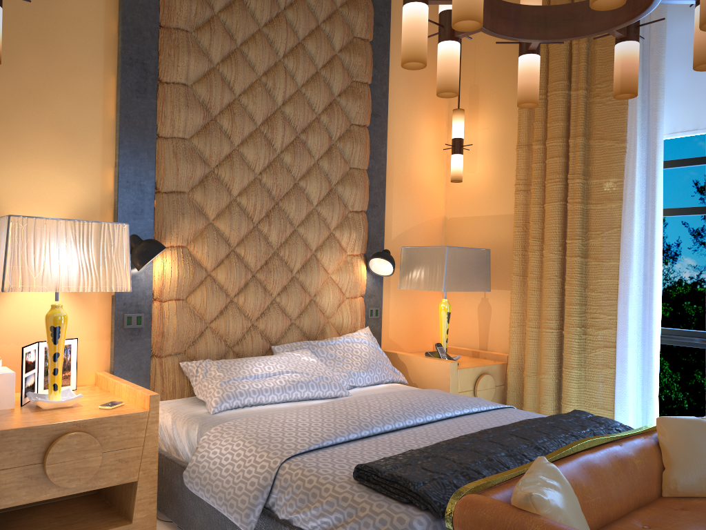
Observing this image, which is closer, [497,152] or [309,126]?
[309,126]

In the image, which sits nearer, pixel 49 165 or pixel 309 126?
pixel 49 165

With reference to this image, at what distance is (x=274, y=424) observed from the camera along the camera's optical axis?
2659 mm

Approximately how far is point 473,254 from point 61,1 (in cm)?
278

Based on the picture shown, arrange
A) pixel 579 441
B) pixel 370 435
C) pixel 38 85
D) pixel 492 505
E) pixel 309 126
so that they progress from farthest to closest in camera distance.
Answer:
1. pixel 309 126
2. pixel 38 85
3. pixel 370 435
4. pixel 579 441
5. pixel 492 505

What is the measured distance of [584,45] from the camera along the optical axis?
3.78 m

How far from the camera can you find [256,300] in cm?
363

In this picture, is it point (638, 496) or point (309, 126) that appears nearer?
point (638, 496)

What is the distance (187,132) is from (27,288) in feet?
4.32

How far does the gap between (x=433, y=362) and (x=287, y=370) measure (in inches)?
43.7

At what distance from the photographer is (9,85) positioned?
9.33 ft

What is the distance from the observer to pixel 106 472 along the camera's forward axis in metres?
2.50

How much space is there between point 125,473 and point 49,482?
30 centimetres

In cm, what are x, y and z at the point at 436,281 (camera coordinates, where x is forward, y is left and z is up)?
(400, -55, -3)

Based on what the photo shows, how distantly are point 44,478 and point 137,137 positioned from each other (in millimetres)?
1722

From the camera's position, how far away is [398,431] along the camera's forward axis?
2.72m

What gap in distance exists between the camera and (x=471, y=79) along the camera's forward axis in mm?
4680

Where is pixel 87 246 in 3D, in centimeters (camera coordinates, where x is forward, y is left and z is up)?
(253, 110, 13)

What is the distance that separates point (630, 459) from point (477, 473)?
2.32 feet

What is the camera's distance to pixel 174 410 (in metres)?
3.08

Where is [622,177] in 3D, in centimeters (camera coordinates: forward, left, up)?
(363, -160, 60)

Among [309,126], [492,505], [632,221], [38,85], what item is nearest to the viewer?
[492,505]

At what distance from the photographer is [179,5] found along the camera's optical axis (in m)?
3.27
